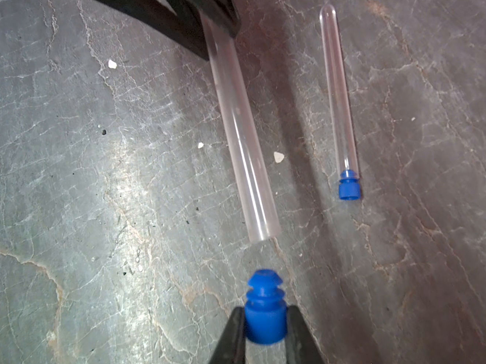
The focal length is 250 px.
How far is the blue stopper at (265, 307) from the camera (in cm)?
9.1
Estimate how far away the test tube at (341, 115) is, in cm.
20.9
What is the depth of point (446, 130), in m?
0.21
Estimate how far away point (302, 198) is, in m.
0.20
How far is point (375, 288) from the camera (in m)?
0.18
